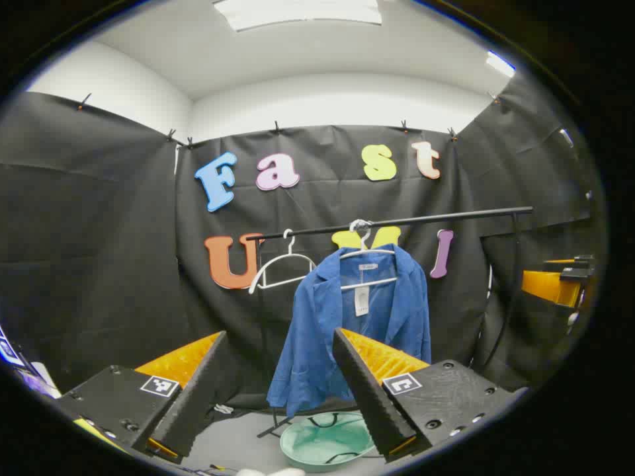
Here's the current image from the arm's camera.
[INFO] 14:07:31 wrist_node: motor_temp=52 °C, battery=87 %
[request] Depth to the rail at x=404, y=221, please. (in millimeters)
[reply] 452 millimeters
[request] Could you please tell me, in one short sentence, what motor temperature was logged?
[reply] The logged motor temperature was 52 °C.
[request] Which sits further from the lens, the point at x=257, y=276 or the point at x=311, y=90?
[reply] the point at x=311, y=90
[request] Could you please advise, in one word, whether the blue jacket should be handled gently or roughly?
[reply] Gently
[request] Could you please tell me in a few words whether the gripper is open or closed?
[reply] The gripper is open.
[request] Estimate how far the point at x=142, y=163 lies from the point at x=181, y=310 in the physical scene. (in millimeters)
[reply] 829 millimeters
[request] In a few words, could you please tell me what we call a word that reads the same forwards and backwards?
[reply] A palindrome
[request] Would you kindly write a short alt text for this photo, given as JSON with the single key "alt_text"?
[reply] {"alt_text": "A blue jacket hangs from a black rail in front of black curtains decorated with colourful letters, with gripper jaws in the foreground."}
